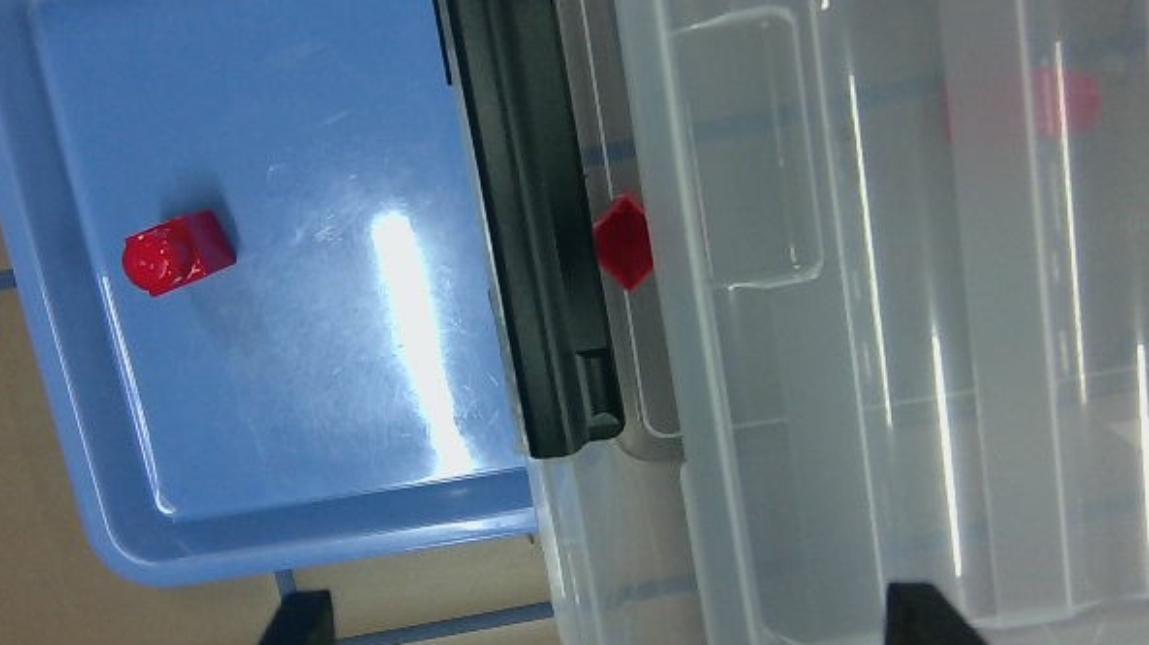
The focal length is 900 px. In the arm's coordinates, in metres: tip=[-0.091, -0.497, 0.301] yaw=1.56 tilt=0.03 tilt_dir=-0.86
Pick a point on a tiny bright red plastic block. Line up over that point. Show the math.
Tiny bright red plastic block: at (621, 231)
Going straight down, the gripper lands at: (585, 409)
Offset right in the picture ≈ 0.018 m
Offset up in the picture ≈ 0.047 m
Picture right, in the arm's axes = (cos(yaw), sin(yaw)) = (cos(1.56), sin(1.56)) = (0.011, 1.000)
Picture up, in the arm's axes = (-sin(yaw), cos(yaw)) = (-1.000, 0.011)
Move = offset right × picture right + offset up × picture up = 0.018 × (0.011, 1.000) + 0.047 × (-1.000, 0.011) = (-0.047, 0.019) m
New position = tip + move = (-0.091, -0.497) + (-0.047, 0.019) = (-0.138, -0.478) m
Distance to move = √((-0.047)² + 0.019²) = 0.051 m
Lined up to begin with (within 0.02 m)? 0.051 ≥ 0.02, so no
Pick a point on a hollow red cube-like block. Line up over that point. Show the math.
Hollow red cube-like block: at (186, 248)
Going straight down, the gripper lands at: (585, 409)
Offset right in the picture ≈ -0.183 m
Offset up in the picture ≈ 0.040 m
Picture right, in the arm's axes = (cos(yaw), sin(yaw)) = (cos(1.56), sin(1.56)) = (0.011, 1.000)
Picture up, in the arm's axes = (-sin(yaw), cos(yaw)) = (-1.000, 0.011)
Move = offset right × picture right + offset up × picture up = -0.183 × (0.011, 1.000) + 0.040 × (-1.000, 0.011) = (-0.042, -0.183) m
New position = tip + move = (-0.091, -0.497) + (-0.042, -0.183) = (-0.133, -0.680) m
Distance to move = √((-0.042)² + (-0.183)²) = 0.188 m
Lined up to begin with (within 0.02 m)? 0.188 ≥ 0.02, so no
